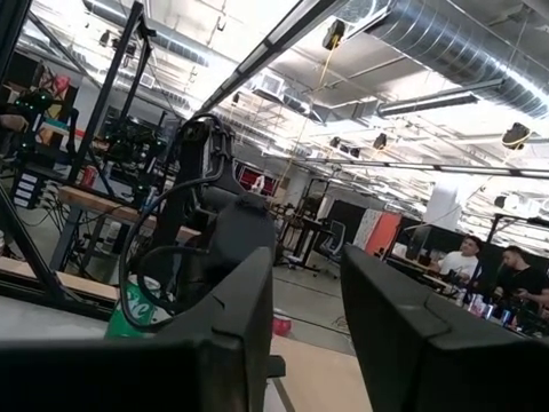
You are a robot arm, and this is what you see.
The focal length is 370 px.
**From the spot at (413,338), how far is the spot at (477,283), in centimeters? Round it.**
Approximately 453 centimeters

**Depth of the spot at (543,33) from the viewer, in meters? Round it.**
Approximately 2.91 meters

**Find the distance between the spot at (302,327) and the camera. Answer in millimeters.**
Approximately 3563 millimeters

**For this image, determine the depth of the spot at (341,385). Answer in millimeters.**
Approximately 460 millimeters

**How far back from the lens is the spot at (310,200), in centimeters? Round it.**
Approximately 544 centimeters

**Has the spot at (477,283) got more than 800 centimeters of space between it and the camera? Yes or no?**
No

